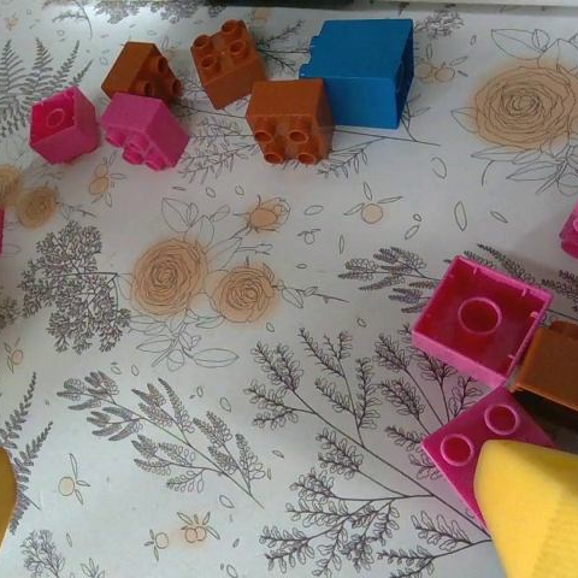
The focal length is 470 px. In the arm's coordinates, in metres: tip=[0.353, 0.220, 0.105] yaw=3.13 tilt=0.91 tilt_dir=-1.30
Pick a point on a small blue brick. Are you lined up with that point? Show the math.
Small blue brick: at (363, 59)
Where the gripper would land if lowered straight down: (327, 481)
Gap right in the picture ≈ 0.036 m
Gap up in the picture ≈ 0.159 m
Picture right, in the arm's axes = (cos(yaw), sin(yaw)) = (cos(3.13), sin(3.13)) = (-1.000, 0.012)
Picture up, in the arm's axes = (-sin(yaw), cos(yaw)) = (-0.012, -1.000)
Move = gap right × picture right + gap up × picture up = 0.036 × (-1.000, 0.012) + 0.159 × (-0.012, -1.000) = (-0.038, -0.159) m
Target = tip + move = (0.353, 0.220) + (-0.038, -0.159) = (0.315, 0.061) m
Length of the move = √((-0.038)² + (-0.159)²) = 0.163 m
Lined up (within 0.02 m)? 0.163 ≥ 0.02, so no
